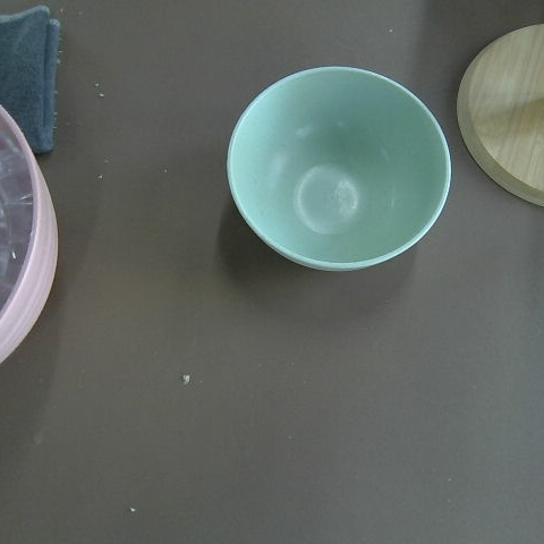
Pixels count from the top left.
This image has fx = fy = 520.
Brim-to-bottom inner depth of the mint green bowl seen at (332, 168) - 2 in
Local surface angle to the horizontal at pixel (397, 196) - 49°
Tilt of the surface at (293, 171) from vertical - 67°
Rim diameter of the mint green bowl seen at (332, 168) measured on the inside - 5 in
